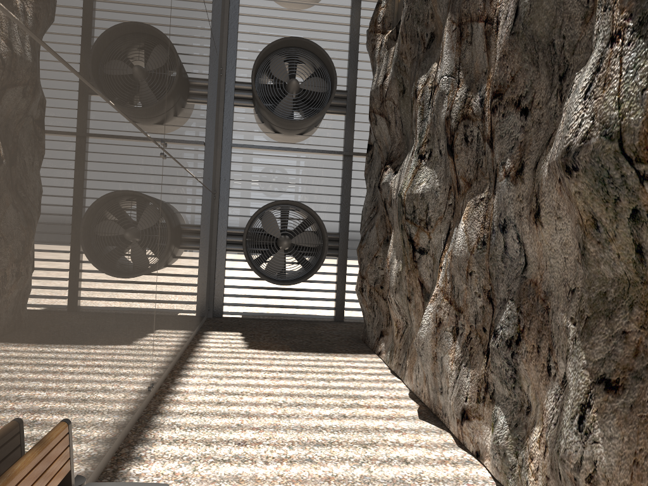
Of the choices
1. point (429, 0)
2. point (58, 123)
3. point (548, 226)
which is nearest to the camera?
point (58, 123)

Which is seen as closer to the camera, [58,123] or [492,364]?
[58,123]

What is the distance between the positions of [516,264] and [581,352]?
47.2 inches

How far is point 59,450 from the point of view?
8.41 ft

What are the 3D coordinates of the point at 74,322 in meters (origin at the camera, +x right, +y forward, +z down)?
(-1.39, 3.13, 0.44)

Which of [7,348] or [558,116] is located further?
[558,116]

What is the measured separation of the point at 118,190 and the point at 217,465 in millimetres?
2146

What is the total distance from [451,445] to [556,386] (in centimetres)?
163

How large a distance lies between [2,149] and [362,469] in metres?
3.33

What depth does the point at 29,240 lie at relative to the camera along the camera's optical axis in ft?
8.06

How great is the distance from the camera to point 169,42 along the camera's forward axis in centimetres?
553

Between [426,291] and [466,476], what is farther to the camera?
[426,291]

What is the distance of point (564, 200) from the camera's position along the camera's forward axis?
341cm

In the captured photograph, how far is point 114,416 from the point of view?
13.6 ft

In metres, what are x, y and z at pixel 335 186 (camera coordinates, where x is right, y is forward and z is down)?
(0.23, 11.88, -1.20)

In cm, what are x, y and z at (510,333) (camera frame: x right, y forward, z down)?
(138, 414, 67)

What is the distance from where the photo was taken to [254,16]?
11714 mm

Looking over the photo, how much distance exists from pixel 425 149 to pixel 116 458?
4.40 meters

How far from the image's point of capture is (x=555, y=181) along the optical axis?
3476 mm

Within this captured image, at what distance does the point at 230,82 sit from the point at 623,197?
32.9ft

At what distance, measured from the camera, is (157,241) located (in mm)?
5484

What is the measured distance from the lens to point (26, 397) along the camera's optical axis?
2.52 metres

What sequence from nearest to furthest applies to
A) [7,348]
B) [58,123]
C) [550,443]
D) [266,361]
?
1. [7,348]
2. [58,123]
3. [550,443]
4. [266,361]
